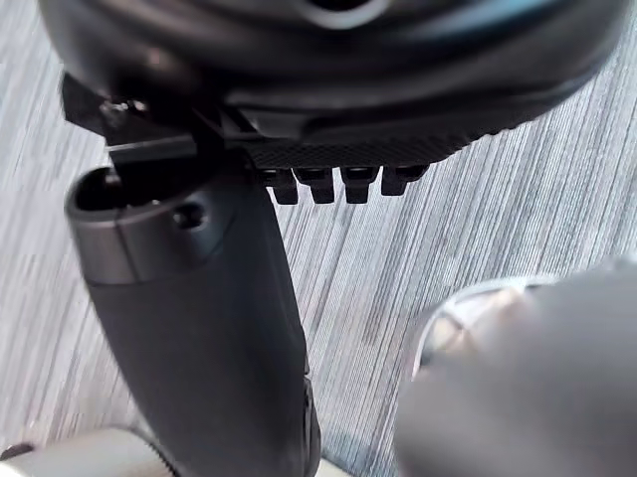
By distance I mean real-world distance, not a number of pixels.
The straight-line distance between the spot at 323,219 and the spot at 433,251 is 206 mm.
The straight-line distance between the spot at 518,265 and the spot at 14,298 is 1155 mm.
The straight-line distance between the spot at 340,329 and the spot at 347,192 is 419 mm.
